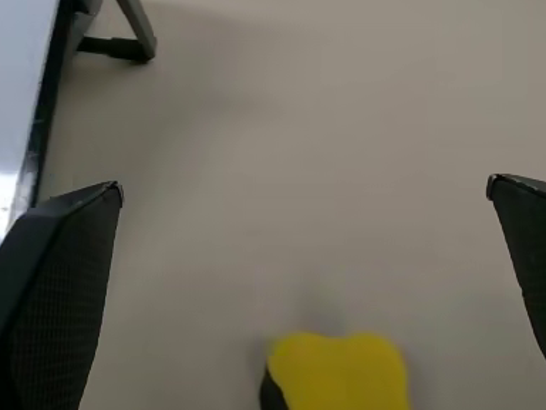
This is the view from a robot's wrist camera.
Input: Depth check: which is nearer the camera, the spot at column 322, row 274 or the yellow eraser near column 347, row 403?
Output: The yellow eraser near column 347, row 403
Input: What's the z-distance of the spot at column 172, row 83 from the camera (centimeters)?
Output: Around 26.7 centimeters
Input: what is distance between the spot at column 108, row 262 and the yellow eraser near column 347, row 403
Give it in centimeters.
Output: Around 9.1 centimeters
